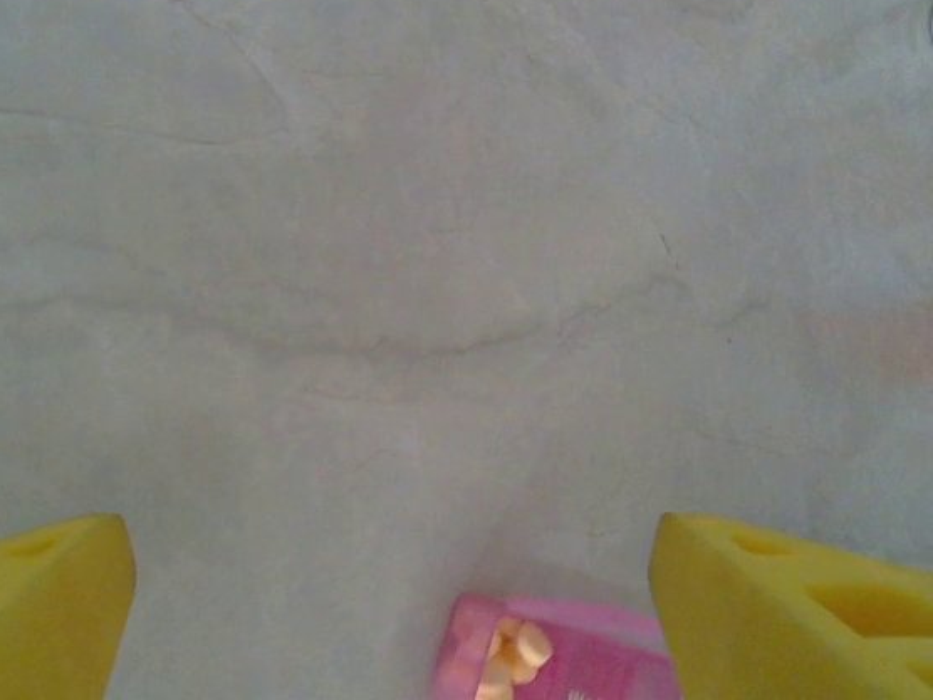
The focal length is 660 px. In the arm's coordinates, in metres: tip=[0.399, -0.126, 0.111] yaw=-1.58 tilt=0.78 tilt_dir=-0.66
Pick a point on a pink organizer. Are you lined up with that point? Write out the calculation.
Pink organizer: pixel (609, 657)
Where the gripper would land if lowered vertically: (209, 478)
Error right in the image: about 0.120 m
Error up in the image: about -0.061 m
Image right, in the arm's axes = (cos(yaw), sin(yaw)) = (cos(-1.58), sin(-1.58)) = (-0.009, -1.000)
Image up, in the arm's axes = (-sin(yaw), cos(yaw)) = (1.000, -0.009)
Move = error right * image right + error up * image up = 0.120 * (-0.009, -1.000) + (-0.061) * (1.000, -0.009) = (-0.062, -0.119) m
Target = tip + move = (0.399, -0.126) + (-0.062, -0.119) = (0.337, -0.245) m
Distance to move = sqrt((-0.062)^2 + (-0.119)^2) = 0.134 m
Lined up (within 0.02 m)? 0.134 >= 0.02, so no
